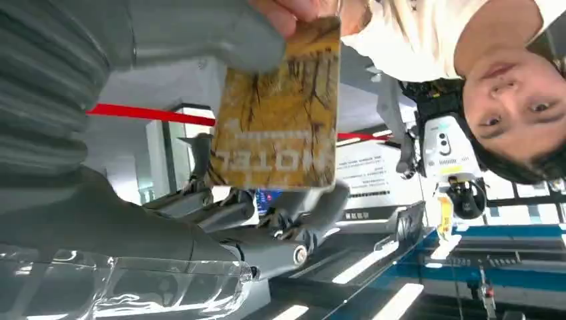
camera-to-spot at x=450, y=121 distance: 1.4 m.
